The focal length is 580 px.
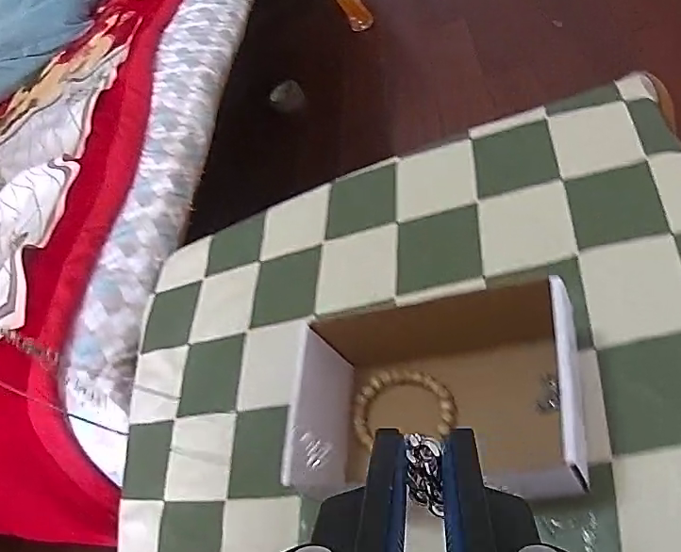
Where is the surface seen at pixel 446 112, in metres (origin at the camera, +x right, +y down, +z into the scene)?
(0.230, -0.367, 1.249)

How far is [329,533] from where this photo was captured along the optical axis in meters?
0.087

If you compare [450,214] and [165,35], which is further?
[165,35]

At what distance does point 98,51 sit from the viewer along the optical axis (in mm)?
1310

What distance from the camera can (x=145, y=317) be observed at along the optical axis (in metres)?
0.627

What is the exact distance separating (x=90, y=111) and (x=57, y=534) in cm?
71.7

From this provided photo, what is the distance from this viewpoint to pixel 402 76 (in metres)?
1.409

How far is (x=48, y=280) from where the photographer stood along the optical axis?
0.686m

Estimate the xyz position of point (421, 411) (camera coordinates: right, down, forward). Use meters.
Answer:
(0.056, 0.095, 0.400)

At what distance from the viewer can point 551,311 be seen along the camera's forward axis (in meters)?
0.357

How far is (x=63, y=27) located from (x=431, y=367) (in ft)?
5.718

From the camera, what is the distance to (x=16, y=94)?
163.0 cm

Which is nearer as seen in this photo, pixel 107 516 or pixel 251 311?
pixel 251 311

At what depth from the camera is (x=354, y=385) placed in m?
0.437

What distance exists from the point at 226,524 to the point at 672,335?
1.186 ft

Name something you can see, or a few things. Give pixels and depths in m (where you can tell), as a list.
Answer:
- open cardboard box (573, 383): 0.306 m
- chunky silver chain (423, 473)
- wooden bead bracelet (406, 402)
- fine strand (43, 359)
- green-and-cream checked table (522, 214): 0.451 m

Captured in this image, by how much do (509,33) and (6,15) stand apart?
1599 mm

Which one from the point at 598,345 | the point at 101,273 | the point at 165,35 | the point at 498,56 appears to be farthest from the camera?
the point at 498,56
